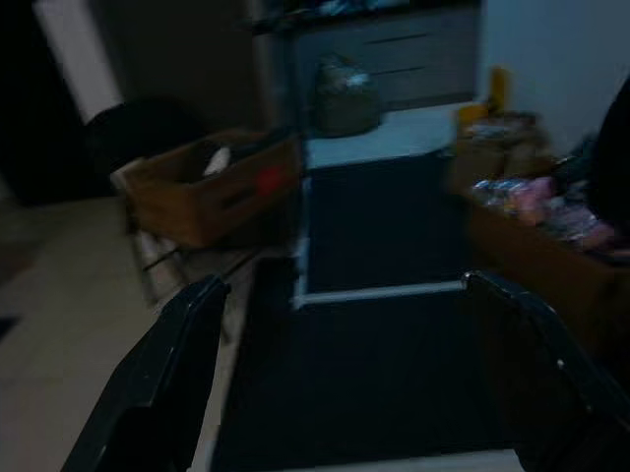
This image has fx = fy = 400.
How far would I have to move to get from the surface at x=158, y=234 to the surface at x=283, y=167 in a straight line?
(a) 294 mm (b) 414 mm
(b)

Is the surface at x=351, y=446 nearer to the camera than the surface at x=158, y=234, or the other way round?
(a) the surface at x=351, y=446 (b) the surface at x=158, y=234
(a)

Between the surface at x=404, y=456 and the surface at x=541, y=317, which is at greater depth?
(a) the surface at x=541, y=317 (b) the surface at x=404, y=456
(b)

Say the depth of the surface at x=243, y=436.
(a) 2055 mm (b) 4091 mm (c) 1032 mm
(c)

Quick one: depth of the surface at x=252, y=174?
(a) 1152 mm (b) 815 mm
(a)

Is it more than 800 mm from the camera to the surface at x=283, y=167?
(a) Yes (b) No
(a)

